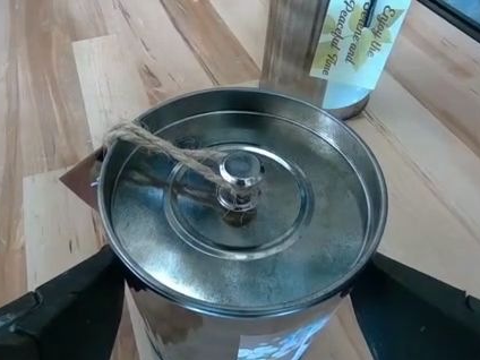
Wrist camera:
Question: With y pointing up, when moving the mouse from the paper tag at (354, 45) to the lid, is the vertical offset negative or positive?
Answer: Negative

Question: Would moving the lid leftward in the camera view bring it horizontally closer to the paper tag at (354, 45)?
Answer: No

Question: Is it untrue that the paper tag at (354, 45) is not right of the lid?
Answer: Yes

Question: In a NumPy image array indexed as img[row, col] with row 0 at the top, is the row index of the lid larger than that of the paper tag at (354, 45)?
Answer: Yes

